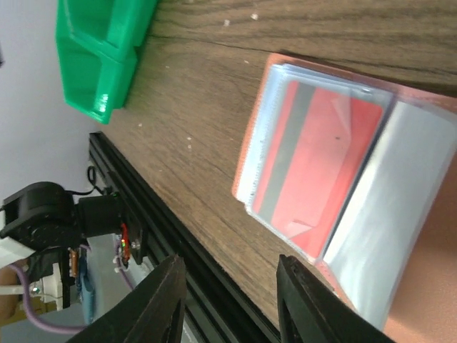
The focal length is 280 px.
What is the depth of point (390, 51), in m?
0.125
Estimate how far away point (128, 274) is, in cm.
46.0
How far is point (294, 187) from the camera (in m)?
0.158
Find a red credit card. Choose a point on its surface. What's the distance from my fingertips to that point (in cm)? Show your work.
Where the fingertips would meet: pixel (231, 272), depth ≈ 9.5 cm
Red credit card: pixel (325, 128), depth ≈ 14.0 cm
Ahead = object depth - fingertip depth = 14.0 - 9.5 = 4.5 cm
Right of the fingertips ≈ 4.8 cm
Down from the fingertips ≈ -5.6 cm
Straight-line distance = √(ahead² + right² + down²) = √(4.5² + 4.8² + (-5.6)²) = 8.6 cm
